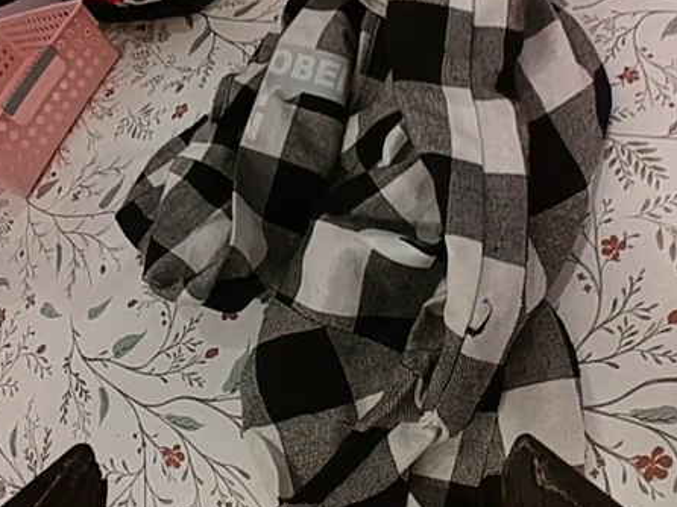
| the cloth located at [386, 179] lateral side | right |
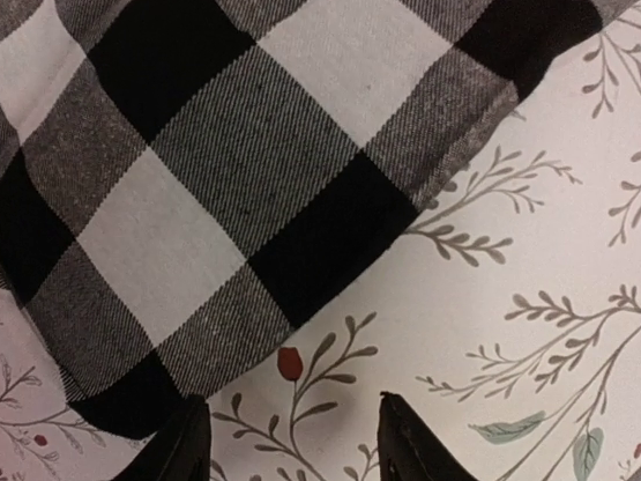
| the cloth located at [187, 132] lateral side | left |
